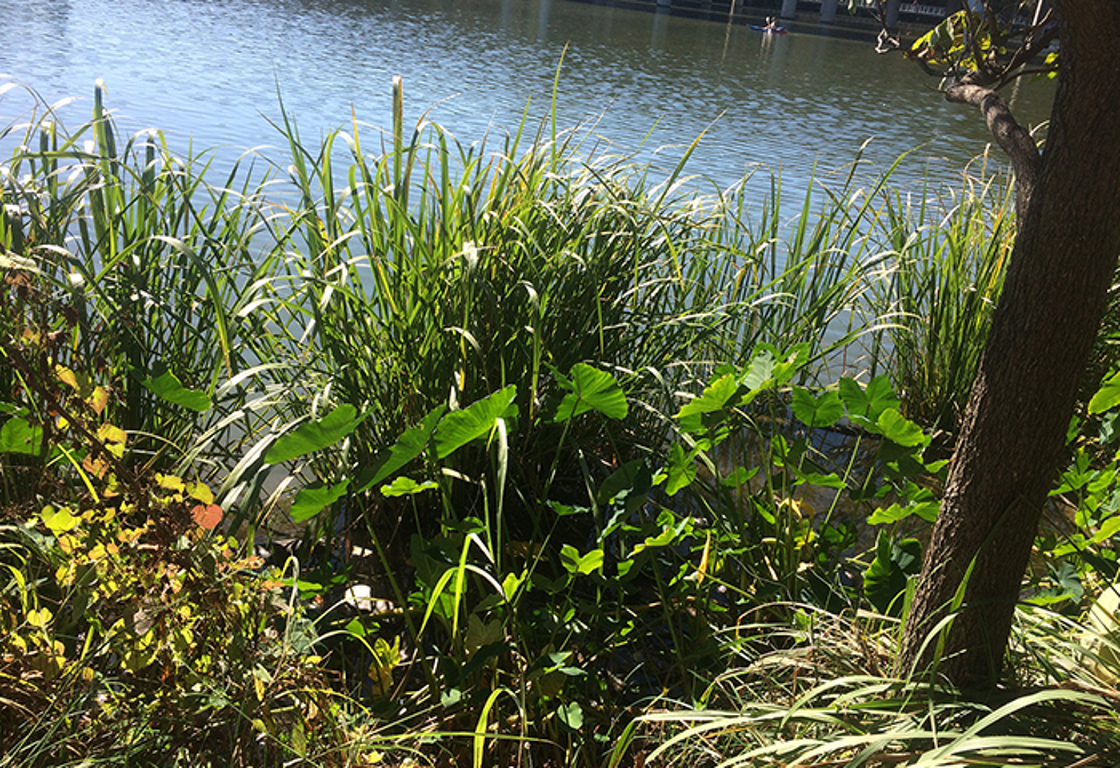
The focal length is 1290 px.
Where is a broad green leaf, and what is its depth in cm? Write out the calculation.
Pixel: (314, 436)
Edge pixels: (264, 460), (357, 413)
Span in pixels = √((357 − 264)² + (460 − 413)²) = 104 px
True span ≈ 32.8 cm
Distance from the camera = focal length × true span ÷ span in pixels = 1290 × 32.8 ÷ 104 = 406.8 cm
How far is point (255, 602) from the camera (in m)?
3.929
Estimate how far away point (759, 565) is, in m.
4.906
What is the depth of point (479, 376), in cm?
515.4
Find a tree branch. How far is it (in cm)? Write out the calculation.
Pixel: (1004, 136)
Edge pixels: (970, 84), (1034, 188)
Span in pixels = √((1034 − 970)² + (188 − 84)²) = 122 px
True span ≈ 37.4 cm
Distance from the camera = focal length × true span ÷ span in pixels = 1290 × 37.4 ÷ 122 = 395.5 cm
